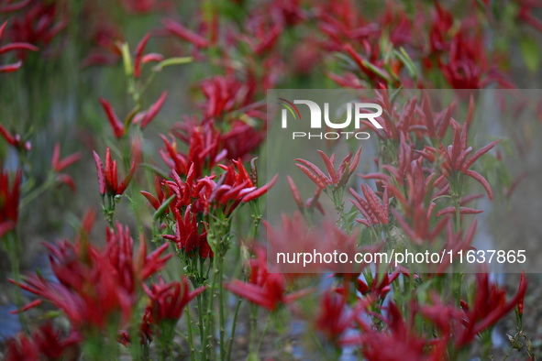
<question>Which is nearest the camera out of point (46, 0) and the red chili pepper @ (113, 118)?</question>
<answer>The red chili pepper @ (113, 118)</answer>
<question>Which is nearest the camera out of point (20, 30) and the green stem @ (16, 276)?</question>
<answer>The green stem @ (16, 276)</answer>
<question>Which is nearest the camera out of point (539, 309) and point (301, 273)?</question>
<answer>Point (301, 273)</answer>
